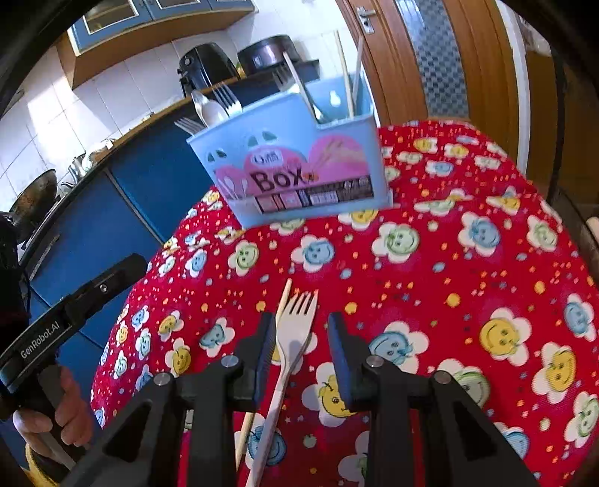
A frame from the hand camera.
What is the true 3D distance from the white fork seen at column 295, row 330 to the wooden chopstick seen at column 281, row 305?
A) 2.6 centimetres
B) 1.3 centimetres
A

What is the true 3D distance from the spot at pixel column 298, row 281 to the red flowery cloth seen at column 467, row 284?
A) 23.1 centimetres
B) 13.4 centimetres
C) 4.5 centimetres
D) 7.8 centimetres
B

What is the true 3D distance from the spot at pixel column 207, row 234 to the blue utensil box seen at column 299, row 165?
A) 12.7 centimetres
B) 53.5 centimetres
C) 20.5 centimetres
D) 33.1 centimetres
C

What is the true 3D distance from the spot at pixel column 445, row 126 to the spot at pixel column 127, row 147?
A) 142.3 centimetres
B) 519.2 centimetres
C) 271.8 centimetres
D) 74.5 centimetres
D

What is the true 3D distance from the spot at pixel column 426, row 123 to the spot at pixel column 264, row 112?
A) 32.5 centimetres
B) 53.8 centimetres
A

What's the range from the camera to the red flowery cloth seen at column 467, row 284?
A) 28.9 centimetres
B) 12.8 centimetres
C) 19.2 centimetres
B

